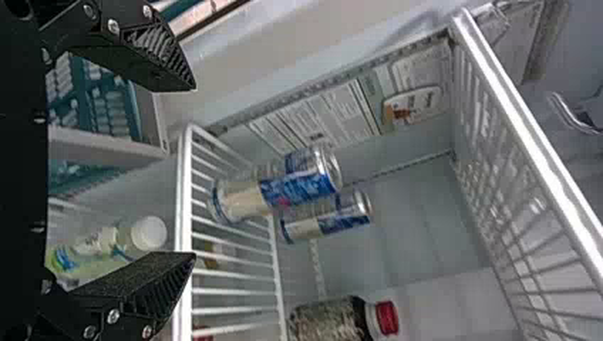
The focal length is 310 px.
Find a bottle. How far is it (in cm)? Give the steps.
Pixel: (344, 318)
Edges: (289, 318), (397, 318)
Size in the image = 397 - 289 = 108 px
Real size: about 13.0 cm
Depth = focal length * real size / size in the image = 310 * 13.0 / 108 = 37.3 cm
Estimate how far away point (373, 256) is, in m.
0.544
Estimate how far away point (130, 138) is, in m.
0.293
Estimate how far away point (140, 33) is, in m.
0.127
